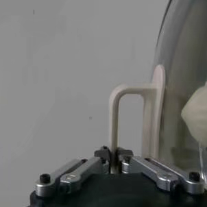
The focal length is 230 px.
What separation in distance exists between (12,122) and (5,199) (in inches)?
8.11

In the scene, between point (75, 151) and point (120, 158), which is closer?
point (120, 158)

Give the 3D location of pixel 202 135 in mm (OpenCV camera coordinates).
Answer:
(113, 36, 259)

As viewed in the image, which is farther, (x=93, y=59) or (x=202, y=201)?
(x=93, y=59)

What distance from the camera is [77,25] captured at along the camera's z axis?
19.29 inches

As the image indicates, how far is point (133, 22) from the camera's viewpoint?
48.9cm

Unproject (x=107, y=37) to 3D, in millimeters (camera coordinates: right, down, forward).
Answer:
(10, -145, 496)

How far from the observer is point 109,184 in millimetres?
160

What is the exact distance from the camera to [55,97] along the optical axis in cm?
52.2

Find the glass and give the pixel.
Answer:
(188, 47)

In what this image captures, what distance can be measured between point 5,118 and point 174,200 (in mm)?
480

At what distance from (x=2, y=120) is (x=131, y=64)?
13.13 inches

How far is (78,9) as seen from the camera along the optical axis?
48.3cm

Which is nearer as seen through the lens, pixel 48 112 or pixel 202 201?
pixel 202 201

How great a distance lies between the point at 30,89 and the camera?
0.519 metres

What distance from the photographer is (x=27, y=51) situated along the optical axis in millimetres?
502

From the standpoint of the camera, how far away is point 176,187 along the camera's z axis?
0.155 m

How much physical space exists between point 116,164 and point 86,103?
0.308m
